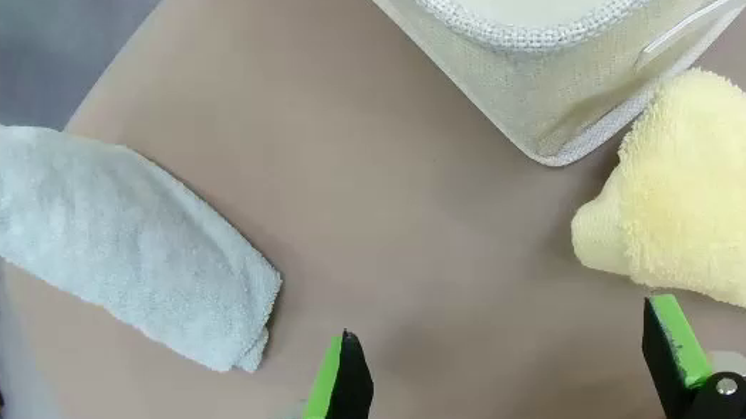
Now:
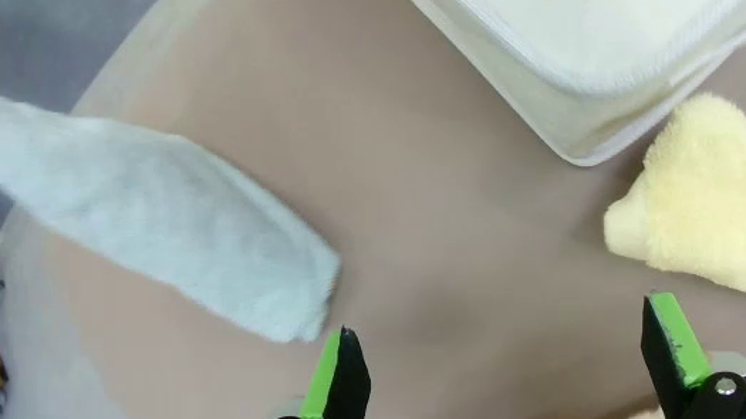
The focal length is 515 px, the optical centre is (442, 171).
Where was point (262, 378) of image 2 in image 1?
[210, 408]
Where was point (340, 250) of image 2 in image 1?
[281, 270]
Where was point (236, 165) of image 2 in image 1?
[180, 176]
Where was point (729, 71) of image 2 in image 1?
[723, 52]
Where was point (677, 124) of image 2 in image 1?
[658, 104]
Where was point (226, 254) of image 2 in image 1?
[154, 272]
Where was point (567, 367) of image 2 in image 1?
[543, 401]
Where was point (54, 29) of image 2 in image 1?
[46, 50]
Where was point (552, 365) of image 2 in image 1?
[525, 399]
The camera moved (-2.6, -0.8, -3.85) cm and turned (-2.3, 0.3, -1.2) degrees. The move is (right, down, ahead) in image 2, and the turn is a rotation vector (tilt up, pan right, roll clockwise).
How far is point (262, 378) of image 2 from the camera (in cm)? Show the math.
Same point in image 1: (210, 408)
Lens distortion: too large to triangulate
Depth ~ 32.1 cm
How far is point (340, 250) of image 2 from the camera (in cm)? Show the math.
Same point in image 1: (281, 270)
Lens distortion: small
Corrected for the turn = (281, 270) rotated by (2.3, -0.3, 1.2) degrees = (277, 245)
Parallax in x = 277 - 340 = -63 px
Pixels from centre = 277 - 442 = -165 px
Depth = (focal length * move right - pixels from centre * move ahead) / parallax = (515 * (-2.6) - (-165) * (-3.85)) / (-63) = (-1339 - 635.25) / (-63) = -1974.25 / (-63) = 31.3 cm
